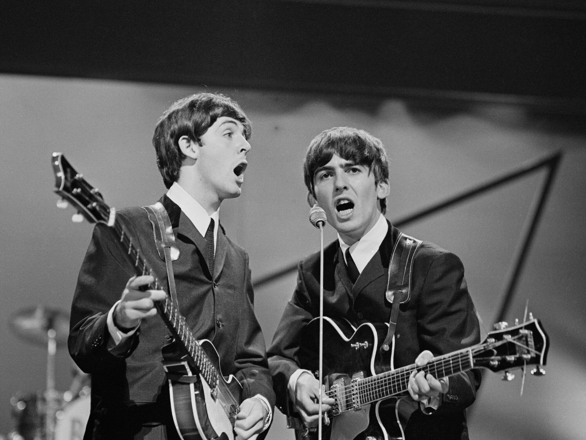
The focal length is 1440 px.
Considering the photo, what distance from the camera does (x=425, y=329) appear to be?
6064 mm

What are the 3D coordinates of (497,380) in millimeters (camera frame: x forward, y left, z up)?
(10233, -1452, -1139)

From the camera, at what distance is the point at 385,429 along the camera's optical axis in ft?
19.1

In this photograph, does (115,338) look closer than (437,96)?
Yes

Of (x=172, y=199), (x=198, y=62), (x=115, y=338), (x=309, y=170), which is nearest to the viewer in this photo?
(x=115, y=338)

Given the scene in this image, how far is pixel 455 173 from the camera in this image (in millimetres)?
10539

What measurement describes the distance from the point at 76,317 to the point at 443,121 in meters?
5.97

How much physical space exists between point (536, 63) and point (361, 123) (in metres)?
1.34

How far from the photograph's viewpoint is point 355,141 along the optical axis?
22.3 ft

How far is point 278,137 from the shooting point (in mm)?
10173

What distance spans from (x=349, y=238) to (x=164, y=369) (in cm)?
178

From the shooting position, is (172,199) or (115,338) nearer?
(115,338)

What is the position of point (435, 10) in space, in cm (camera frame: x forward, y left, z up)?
(1029, -102, 150)

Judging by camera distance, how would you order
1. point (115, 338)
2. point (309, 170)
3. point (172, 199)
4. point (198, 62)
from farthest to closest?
1. point (198, 62)
2. point (309, 170)
3. point (172, 199)
4. point (115, 338)

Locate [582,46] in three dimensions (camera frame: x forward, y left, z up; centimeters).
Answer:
(1042, -209, 125)

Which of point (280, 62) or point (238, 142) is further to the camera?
point (280, 62)

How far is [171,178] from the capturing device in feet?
20.3

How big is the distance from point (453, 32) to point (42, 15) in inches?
114

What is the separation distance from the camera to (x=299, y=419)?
6.25 m

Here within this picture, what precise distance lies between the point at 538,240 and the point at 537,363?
5.22 m

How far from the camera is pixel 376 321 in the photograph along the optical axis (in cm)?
614

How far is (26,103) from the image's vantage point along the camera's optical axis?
10.3 metres

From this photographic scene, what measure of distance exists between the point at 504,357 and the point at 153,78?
17.2 ft
